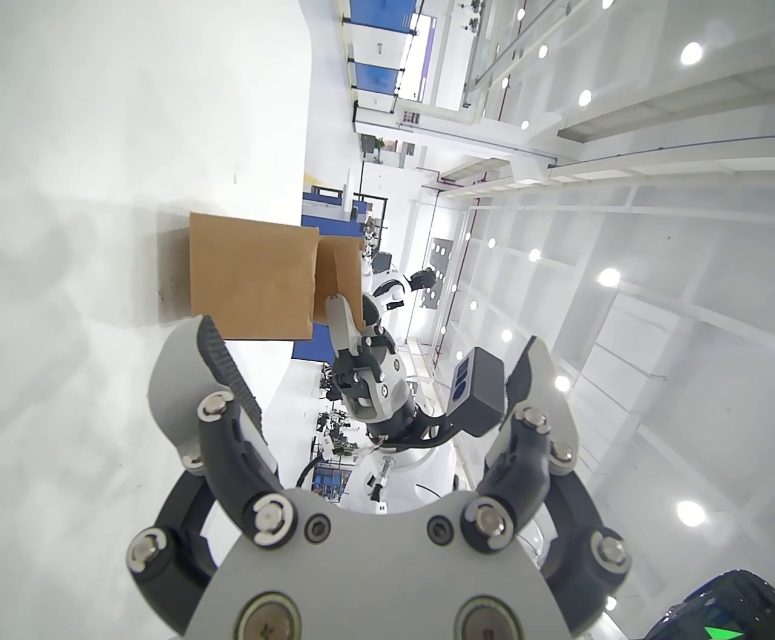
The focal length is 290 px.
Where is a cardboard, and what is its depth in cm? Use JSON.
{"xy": [262, 279], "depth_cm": 20.3}
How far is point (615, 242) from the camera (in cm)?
442.3
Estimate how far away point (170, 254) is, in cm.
19.6
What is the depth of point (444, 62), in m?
5.24
